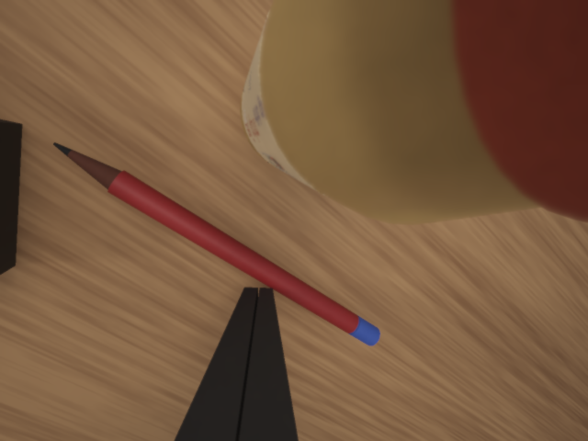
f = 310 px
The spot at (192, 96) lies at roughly 10.8 cm from the camera.
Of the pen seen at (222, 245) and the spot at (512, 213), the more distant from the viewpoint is the spot at (512, 213).
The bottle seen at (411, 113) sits 2.3 cm from the camera.
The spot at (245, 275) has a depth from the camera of 12.8 cm.
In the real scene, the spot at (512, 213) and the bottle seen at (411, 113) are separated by 15.8 cm, point to point.
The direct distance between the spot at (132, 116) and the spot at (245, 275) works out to 7.1 cm.
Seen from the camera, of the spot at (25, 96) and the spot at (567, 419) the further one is the spot at (567, 419).
